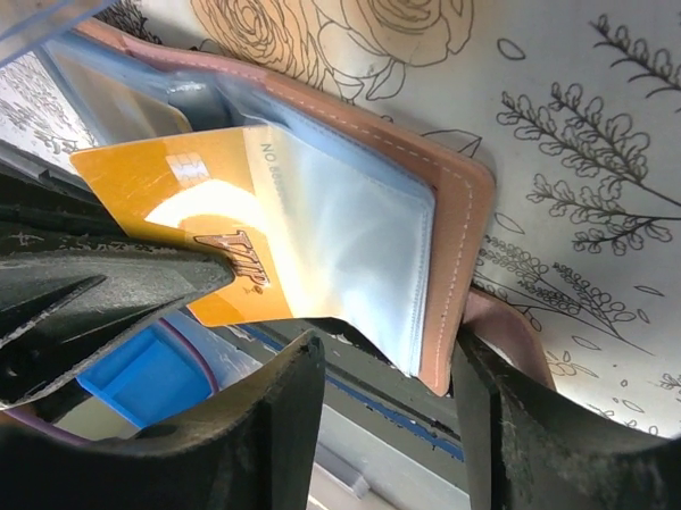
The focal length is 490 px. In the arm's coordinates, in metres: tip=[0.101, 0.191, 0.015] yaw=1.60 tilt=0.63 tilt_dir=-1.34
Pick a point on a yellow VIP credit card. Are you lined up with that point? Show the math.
Yellow VIP credit card: at (171, 182)
Going straight down, the gripper lands at: (390, 336)
Gap right in the image: about -0.061 m
Gap up in the image: about 0.043 m
Image right, in the arm's axes = (cos(yaw), sin(yaw)) = (cos(1.60), sin(1.60)) = (-0.029, 1.000)
Image up, in the arm's axes = (-sin(yaw), cos(yaw)) = (-1.000, -0.029)
Move = gap right * image right + gap up * image up = -0.061 * (-0.029, 1.000) + 0.043 * (-1.000, -0.029) = (-0.041, -0.062) m
New position = tip + move = (0.101, 0.191) + (-0.041, -0.062) = (0.060, 0.129) m
Distance to move = sqrt((-0.041)^2 + (-0.062)^2) = 0.074 m
Lined up (within 0.02 m)? 0.074 >= 0.02, so no
